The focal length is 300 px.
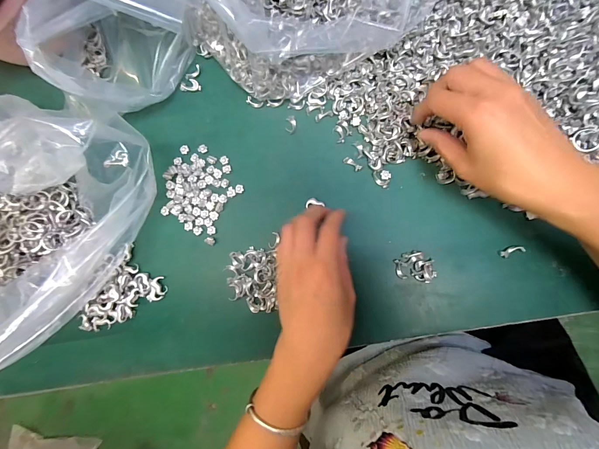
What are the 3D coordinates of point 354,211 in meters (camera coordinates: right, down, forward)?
(0.057, -0.014, 0.308)

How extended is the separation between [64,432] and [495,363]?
150.1 cm

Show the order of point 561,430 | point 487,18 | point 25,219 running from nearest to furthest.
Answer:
point 561,430, point 487,18, point 25,219

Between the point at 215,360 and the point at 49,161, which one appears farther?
the point at 215,360

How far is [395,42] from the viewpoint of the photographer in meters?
0.30

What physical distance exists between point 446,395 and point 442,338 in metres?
0.14

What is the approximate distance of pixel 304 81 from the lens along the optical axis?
315 mm

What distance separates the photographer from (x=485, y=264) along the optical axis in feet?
0.94

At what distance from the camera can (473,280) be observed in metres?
0.29

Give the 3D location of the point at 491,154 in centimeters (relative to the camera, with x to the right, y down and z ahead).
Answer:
(12.9, -4.7, 20.1)

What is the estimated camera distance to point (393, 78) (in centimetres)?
29.7

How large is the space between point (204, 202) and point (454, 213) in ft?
0.85

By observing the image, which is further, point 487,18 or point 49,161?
point 487,18

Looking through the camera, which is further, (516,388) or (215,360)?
(215,360)

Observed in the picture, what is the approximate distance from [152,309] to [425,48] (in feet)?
1.29

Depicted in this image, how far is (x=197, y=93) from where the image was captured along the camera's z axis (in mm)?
338

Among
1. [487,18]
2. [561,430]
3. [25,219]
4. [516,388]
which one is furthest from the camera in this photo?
[25,219]

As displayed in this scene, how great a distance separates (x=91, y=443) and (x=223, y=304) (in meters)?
1.24

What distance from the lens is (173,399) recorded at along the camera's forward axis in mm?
1082

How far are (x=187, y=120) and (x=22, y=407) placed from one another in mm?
1427

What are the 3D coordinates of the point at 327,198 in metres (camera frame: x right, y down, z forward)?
(0.030, -0.028, 0.312)

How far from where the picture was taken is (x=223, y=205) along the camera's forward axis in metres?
0.33

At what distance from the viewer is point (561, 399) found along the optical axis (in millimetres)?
212
